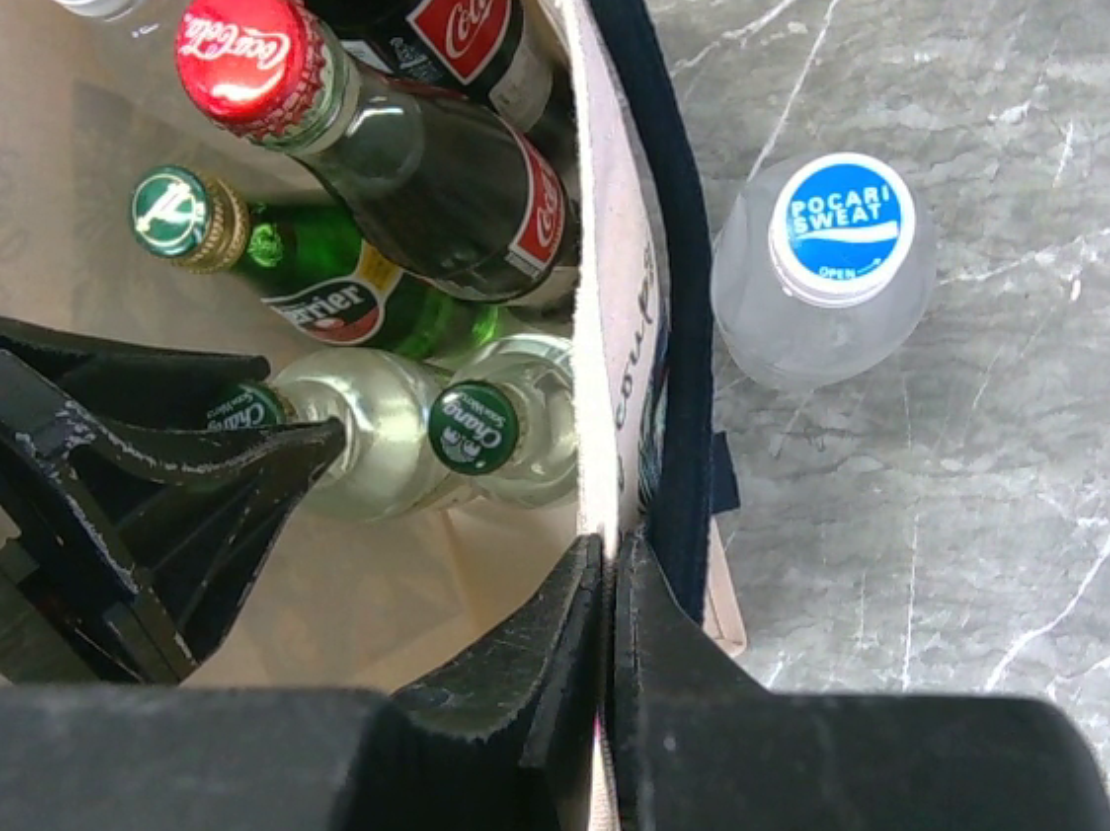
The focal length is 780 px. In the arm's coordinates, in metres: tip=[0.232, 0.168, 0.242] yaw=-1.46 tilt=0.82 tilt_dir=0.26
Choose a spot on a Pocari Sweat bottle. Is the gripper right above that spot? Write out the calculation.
Pocari Sweat bottle: at (824, 271)
Where the gripper would land: (708, 470)
Offset right in the image ≈ 0.041 m
Offset up in the image ≈ 0.057 m
Image right, in the arm's axes = (cos(yaw), sin(yaw)) = (cos(-1.46), sin(-1.46)) = (0.111, -0.994)
Image up, in the arm's axes = (-sin(yaw), cos(yaw)) = (0.994, 0.111)
Move = offset right * image right + offset up * image up = 0.041 * (0.111, -0.994) + 0.057 * (0.994, 0.111) = (0.061, -0.034) m
Goal = tip + move = (0.232, 0.168) + (0.061, -0.034) = (0.293, 0.134) m
Distance to move = sqrt(0.061^2 + (-0.034)^2) = 0.070 m
Lined up (within 0.02 m)? 0.070 >= 0.02, so no
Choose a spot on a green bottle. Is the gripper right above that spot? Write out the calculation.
Green bottle: at (297, 251)
Where the gripper would land: (708, 470)
Offset right in the image ≈ -0.120 m
Offset up in the image ≈ 0.078 m
Image right, in the arm's axes = (cos(yaw), sin(yaw)) = (cos(-1.46), sin(-1.46)) = (0.111, -0.994)
Image up, in the arm's axes = (-sin(yaw), cos(yaw)) = (0.994, 0.111)
Move = offset right * image right + offset up * image up = -0.120 * (0.111, -0.994) + 0.078 * (0.994, 0.111) = (0.064, 0.128) m
Goal = tip + move = (0.232, 0.168) + (0.064, 0.128) = (0.296, 0.296) m
Distance to move = sqrt(0.064^2 + 0.128^2) = 0.143 m
Lined up (within 0.02 m)? 0.143 >= 0.02, so no
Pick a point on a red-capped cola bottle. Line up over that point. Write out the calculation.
Red-capped cola bottle: at (447, 188)
Where the gripper would land: (708, 470)
Offset right in the image ≈ -0.054 m
Offset up in the image ≈ 0.085 m
Image right, in the arm's axes = (cos(yaw), sin(yaw)) = (cos(-1.46), sin(-1.46)) = (0.111, -0.994)
Image up, in the arm's axes = (-sin(yaw), cos(yaw)) = (0.994, 0.111)
Move = offset right * image right + offset up * image up = -0.054 * (0.111, -0.994) + 0.085 * (0.994, 0.111) = (0.078, 0.063) m
Goal = tip + move = (0.232, 0.168) + (0.078, 0.063) = (0.310, 0.231) m
Distance to move = sqrt(0.078^2 + 0.063^2) = 0.100 m
Lined up already (within 0.02 m)? 0.100 >= 0.02, so no
